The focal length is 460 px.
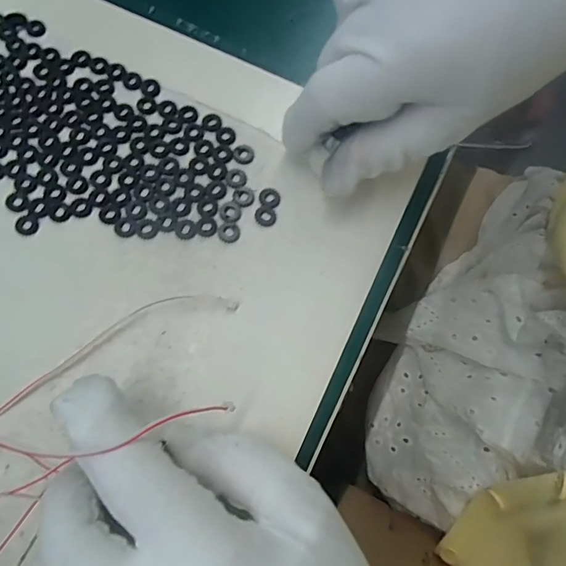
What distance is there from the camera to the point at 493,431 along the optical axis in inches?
11.58

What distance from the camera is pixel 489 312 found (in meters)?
0.322

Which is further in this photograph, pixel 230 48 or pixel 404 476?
pixel 404 476

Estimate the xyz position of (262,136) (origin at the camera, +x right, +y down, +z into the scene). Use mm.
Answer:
(-11, -77, 239)

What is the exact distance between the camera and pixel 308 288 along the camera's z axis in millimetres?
218

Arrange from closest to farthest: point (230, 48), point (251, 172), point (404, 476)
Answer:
point (251, 172)
point (230, 48)
point (404, 476)

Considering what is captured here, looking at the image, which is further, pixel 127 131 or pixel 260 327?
pixel 127 131

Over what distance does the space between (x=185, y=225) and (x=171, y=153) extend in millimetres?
41

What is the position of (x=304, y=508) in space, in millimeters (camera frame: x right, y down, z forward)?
(8, 81, 164)

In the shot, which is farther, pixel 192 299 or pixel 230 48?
pixel 230 48

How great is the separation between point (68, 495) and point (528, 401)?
276 millimetres

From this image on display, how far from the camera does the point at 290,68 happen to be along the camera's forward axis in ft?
0.840

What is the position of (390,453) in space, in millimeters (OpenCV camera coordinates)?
(80, 126, 338)

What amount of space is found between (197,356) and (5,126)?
15.6 cm

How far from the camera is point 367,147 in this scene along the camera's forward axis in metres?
0.191

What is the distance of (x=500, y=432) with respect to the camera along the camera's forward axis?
293 millimetres

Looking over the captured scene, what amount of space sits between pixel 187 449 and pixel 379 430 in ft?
0.696

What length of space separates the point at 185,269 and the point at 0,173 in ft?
0.345

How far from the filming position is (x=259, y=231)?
0.730 ft

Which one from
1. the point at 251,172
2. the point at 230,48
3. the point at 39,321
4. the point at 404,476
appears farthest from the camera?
the point at 404,476

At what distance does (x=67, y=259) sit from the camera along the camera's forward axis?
216 mm

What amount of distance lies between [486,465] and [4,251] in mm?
314

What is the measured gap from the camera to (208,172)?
0.232 metres
